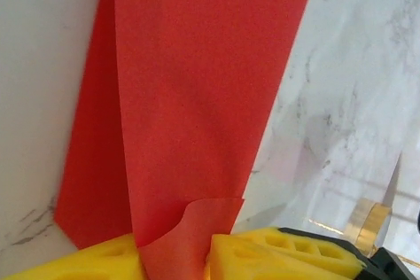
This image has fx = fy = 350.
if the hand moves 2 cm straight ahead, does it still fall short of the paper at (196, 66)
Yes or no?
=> Yes.
